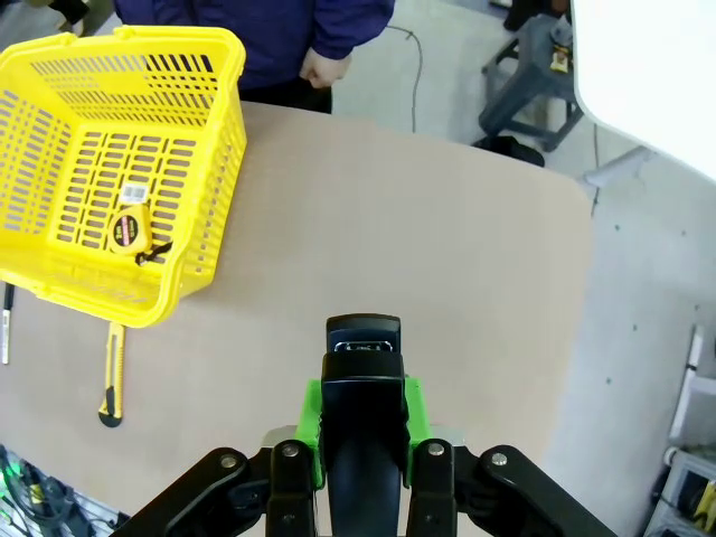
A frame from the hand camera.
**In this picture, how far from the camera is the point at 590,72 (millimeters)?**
The estimated depth of the point at 590,72 from the camera is 501 mm.

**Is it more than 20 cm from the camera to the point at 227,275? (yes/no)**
yes

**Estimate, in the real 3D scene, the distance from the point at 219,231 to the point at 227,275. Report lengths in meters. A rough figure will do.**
From the point at 219,231 to the point at 227,275 it is 0.06 m.

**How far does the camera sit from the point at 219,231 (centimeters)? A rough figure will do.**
Relative to the camera, the point at 219,231 sits at a depth of 44 cm.

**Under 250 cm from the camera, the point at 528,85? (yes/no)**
yes

